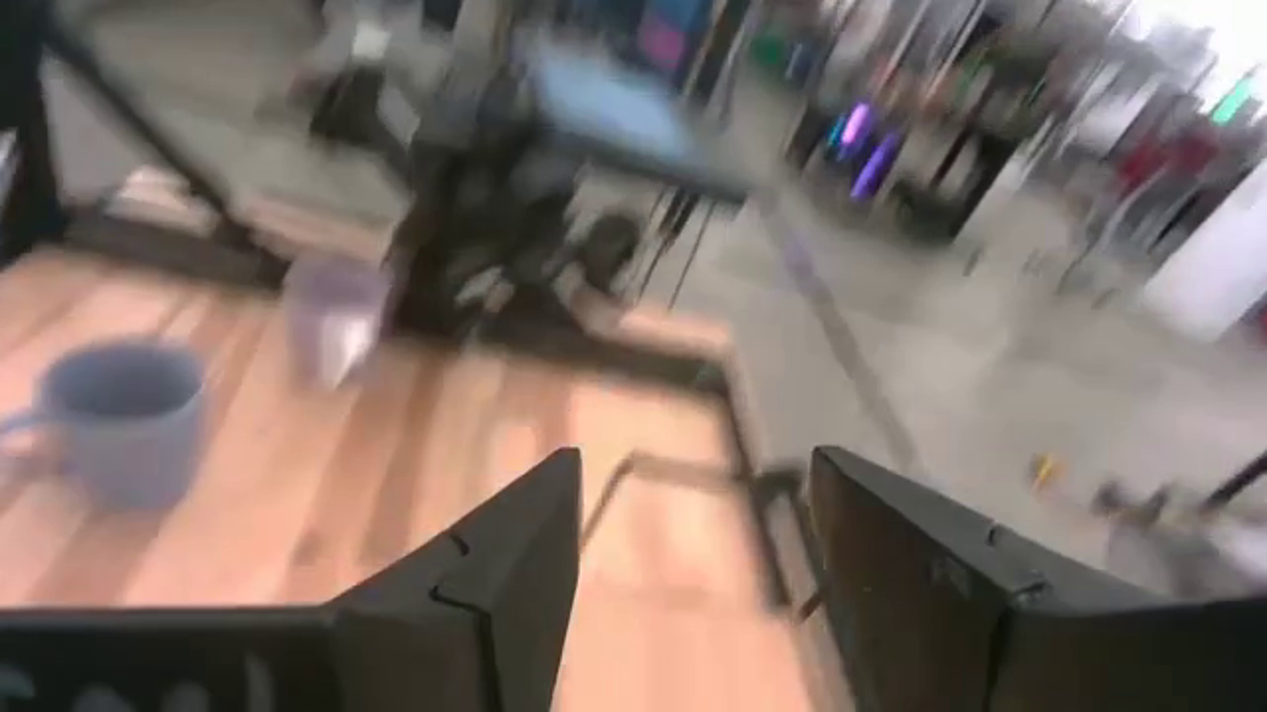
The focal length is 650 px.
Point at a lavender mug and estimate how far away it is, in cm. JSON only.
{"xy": [333, 313], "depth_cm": 54.6}
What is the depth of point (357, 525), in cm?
50.8
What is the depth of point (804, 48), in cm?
473.0
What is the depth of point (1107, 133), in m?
4.20
